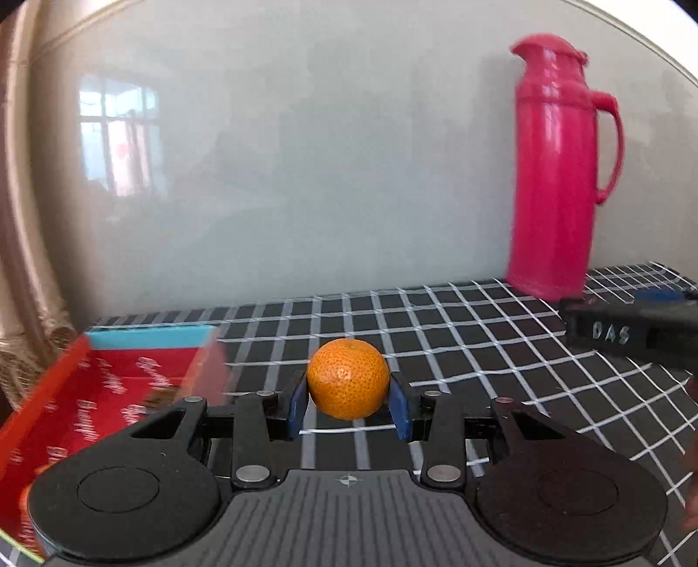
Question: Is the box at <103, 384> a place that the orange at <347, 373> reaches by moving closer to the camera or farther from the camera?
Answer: Farther.

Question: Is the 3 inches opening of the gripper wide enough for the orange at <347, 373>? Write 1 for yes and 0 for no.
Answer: 1

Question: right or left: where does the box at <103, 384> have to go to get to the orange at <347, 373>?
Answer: Right.

